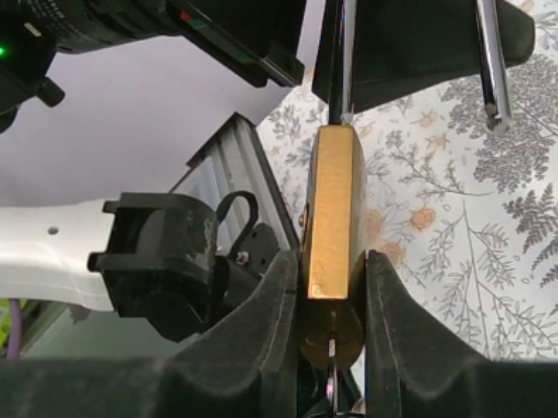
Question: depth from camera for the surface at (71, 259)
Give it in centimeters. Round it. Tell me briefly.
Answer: Depth: 37 cm.

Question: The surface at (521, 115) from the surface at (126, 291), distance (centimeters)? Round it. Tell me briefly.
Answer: Straight line: 29 cm.

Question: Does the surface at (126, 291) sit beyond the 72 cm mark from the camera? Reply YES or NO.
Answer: NO.

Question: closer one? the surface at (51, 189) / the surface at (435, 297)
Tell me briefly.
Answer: That would be the surface at (435, 297).

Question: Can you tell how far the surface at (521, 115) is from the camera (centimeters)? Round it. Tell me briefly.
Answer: Estimated at 37 cm.

